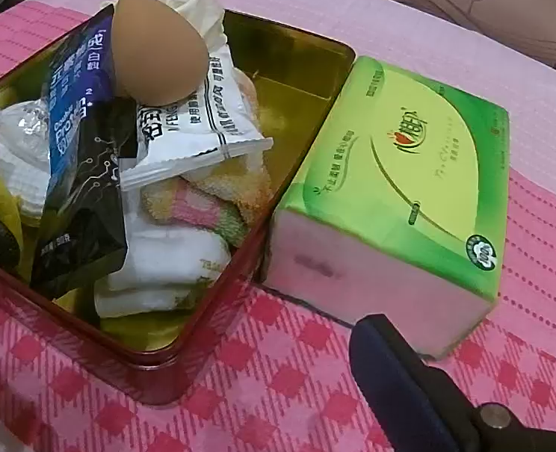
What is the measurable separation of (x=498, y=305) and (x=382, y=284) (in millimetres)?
93

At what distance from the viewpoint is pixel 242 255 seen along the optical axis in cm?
17.0

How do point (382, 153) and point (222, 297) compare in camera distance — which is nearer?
point (222, 297)

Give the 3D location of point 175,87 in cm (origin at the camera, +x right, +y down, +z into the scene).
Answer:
(-4.2, -5.9, 18.7)

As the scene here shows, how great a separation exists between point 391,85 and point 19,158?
192mm

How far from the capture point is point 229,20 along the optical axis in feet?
0.961

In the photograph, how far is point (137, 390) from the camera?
0.158m

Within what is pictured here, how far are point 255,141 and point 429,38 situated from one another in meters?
0.310

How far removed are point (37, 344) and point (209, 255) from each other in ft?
0.281

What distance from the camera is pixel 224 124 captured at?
19.2cm

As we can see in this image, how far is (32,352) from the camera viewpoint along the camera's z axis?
17.5cm

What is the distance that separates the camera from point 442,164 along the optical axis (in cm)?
19.1

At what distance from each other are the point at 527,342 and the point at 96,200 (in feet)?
0.722

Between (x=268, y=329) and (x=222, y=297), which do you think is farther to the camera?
(x=268, y=329)

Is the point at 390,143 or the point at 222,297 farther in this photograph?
the point at 390,143

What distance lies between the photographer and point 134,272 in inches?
6.79

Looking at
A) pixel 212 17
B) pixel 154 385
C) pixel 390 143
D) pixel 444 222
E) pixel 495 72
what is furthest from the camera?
pixel 495 72

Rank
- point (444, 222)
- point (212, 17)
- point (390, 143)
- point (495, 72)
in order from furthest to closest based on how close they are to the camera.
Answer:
point (495, 72)
point (212, 17)
point (390, 143)
point (444, 222)

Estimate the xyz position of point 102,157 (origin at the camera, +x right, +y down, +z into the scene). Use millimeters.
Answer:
(-66, -26, 165)

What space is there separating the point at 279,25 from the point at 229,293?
19.5 centimetres

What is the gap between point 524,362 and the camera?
20.7cm

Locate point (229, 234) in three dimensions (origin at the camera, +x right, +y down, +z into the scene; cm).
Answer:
(-2.2, 0.4, 20.7)

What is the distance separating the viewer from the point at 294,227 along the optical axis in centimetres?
17.8
